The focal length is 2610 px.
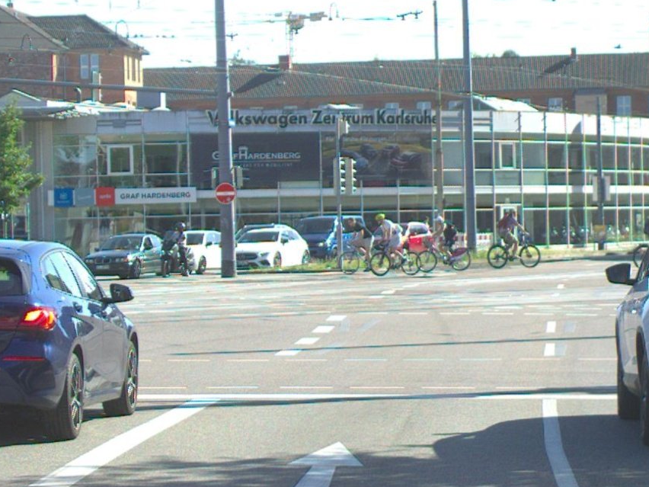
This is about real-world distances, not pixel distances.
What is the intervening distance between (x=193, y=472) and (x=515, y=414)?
19.8ft

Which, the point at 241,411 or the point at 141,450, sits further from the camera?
the point at 241,411

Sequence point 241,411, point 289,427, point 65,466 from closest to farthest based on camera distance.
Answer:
point 65,466 → point 289,427 → point 241,411

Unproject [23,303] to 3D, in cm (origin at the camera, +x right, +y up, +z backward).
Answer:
(-211, -42, -1826)

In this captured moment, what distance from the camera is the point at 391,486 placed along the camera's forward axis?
1546 centimetres

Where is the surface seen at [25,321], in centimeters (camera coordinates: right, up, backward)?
(-209, -54, -1819)

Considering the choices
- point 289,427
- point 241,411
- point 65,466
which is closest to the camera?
point 65,466

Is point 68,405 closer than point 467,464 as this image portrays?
No

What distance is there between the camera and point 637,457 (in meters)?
17.6

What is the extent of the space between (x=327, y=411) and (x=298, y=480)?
621cm

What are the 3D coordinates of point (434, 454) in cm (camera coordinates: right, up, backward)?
(75, -143, -1779)

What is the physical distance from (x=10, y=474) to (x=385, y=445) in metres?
3.42

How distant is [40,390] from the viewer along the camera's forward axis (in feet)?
59.3

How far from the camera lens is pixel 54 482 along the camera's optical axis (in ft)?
50.9

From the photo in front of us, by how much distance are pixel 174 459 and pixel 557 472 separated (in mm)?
2559

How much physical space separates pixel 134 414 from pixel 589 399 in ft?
15.2

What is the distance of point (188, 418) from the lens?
68.6 ft

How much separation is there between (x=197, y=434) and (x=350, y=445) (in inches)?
52.4

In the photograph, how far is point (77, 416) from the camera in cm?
1862

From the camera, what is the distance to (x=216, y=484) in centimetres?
1551

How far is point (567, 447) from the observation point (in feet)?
60.0

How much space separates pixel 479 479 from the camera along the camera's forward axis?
1601 centimetres

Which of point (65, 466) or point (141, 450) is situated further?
point (141, 450)
